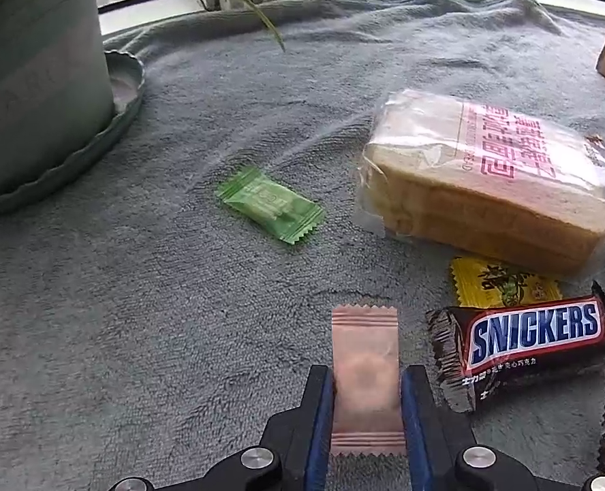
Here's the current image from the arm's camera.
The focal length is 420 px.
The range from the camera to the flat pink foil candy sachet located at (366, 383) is 11.2 centimetres.
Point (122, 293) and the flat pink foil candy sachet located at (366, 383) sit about 10.4 centimetres from each other.
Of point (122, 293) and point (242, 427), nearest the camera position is point (242, 427).
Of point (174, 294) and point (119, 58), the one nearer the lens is point (174, 294).
